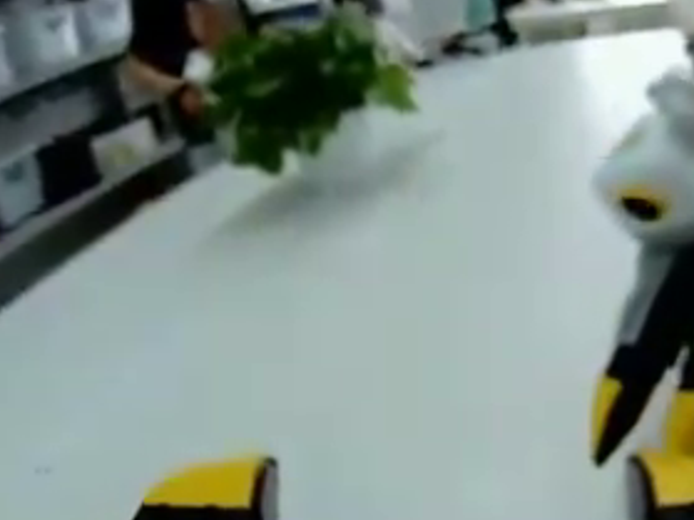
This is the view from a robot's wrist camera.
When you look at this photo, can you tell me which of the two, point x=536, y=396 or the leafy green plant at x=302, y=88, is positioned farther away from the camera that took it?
leafy green plant at x=302, y=88
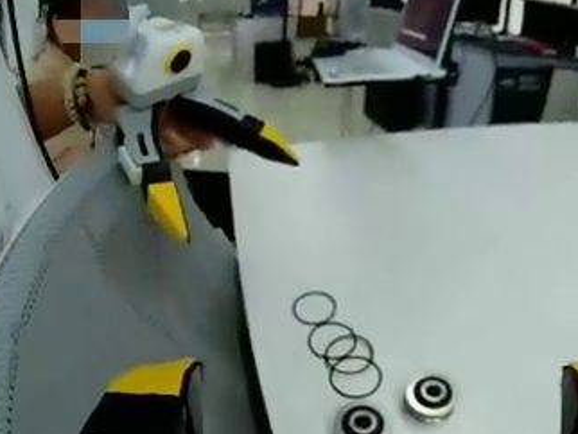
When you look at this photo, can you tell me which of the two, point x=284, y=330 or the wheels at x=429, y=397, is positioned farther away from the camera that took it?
point x=284, y=330
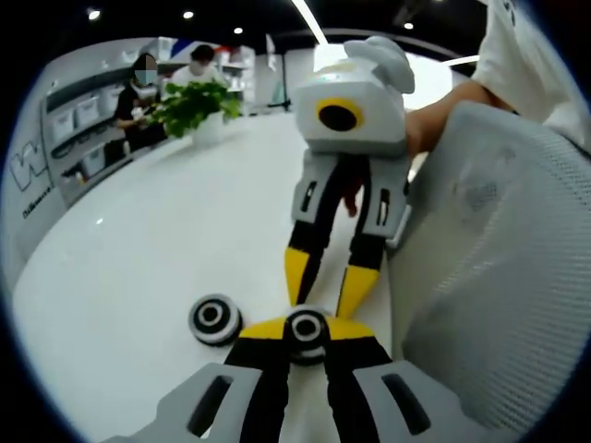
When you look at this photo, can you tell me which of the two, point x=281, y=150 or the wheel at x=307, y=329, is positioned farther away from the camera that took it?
point x=281, y=150
